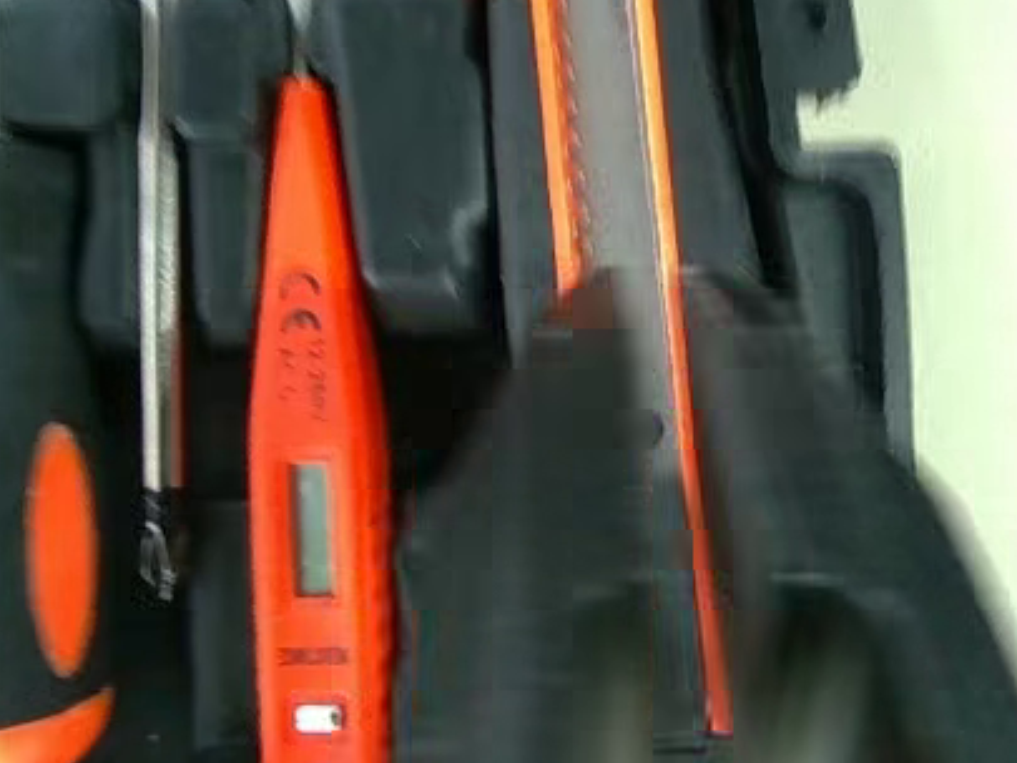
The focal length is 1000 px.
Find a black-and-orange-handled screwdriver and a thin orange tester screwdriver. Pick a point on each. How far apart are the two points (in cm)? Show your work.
Black-and-orange-handled screwdriver: pixel (3, 525), depth: about 11.8 cm
Thin orange tester screwdriver: pixel (315, 448), depth: about 12.3 cm
Gap across the image: about 3.7 cm
Depth gap = 12.3 - 11.8 = 0.5 cm
Total distance = sqrt(gap across the image^2 + depth gap^2) = sqrt(3.7^2 + 0.5^2) = 3.7 cm
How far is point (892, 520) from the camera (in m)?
0.07
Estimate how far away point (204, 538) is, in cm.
12.9
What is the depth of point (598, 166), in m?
0.12
